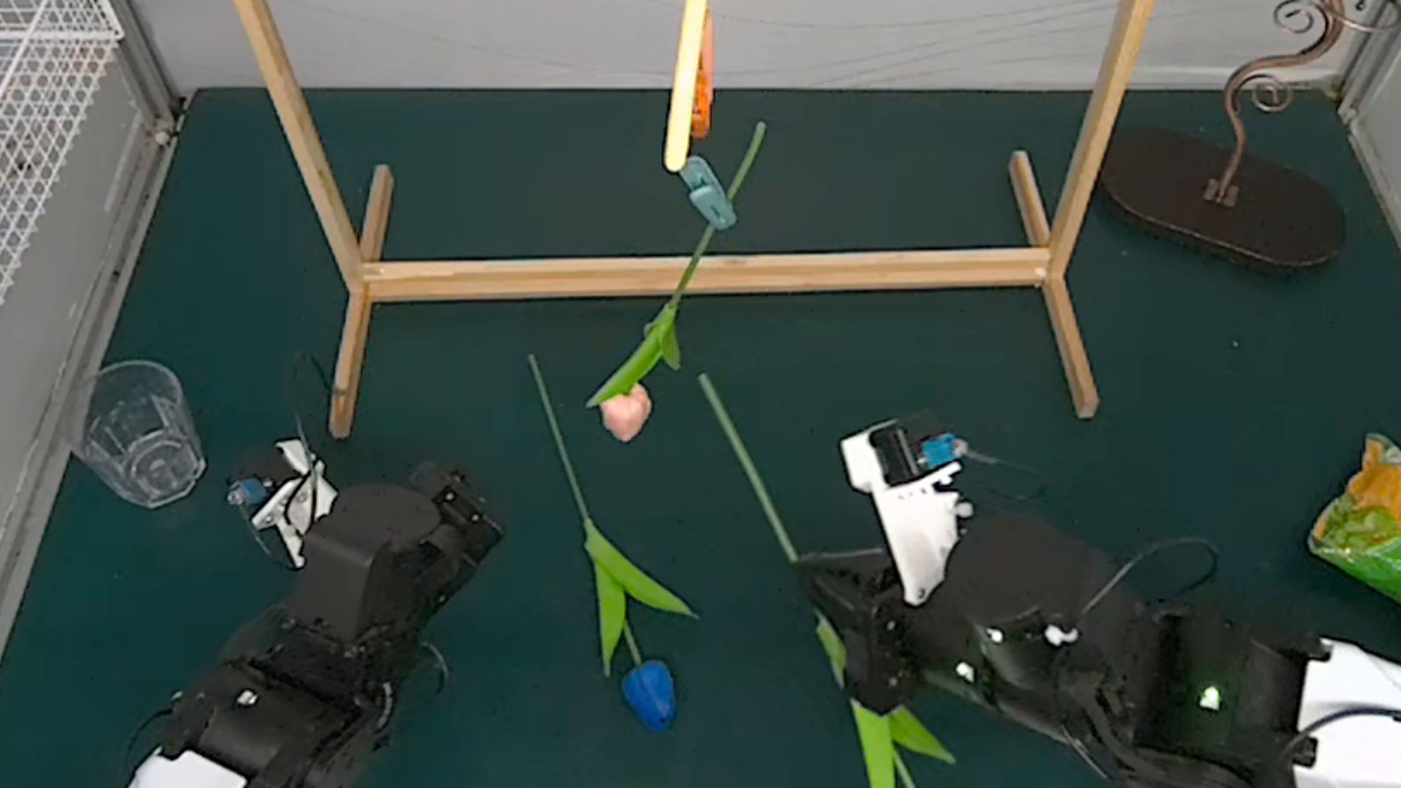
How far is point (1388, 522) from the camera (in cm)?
90.8
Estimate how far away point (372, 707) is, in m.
0.63
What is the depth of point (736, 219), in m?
0.75
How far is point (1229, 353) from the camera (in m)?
1.06
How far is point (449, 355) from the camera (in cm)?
105.0
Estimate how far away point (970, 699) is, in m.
0.64
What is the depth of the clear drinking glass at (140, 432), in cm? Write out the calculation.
Actual size ≈ 11.2 cm
Endpoints: (140, 358), (140, 506)
Size in the image = 506 - 358 = 148 px
Focal length ≈ 1260 px
Distance from the camera = focal length · actual size / size in the image = 1260 · 11.2 / 148 = 95.4 cm
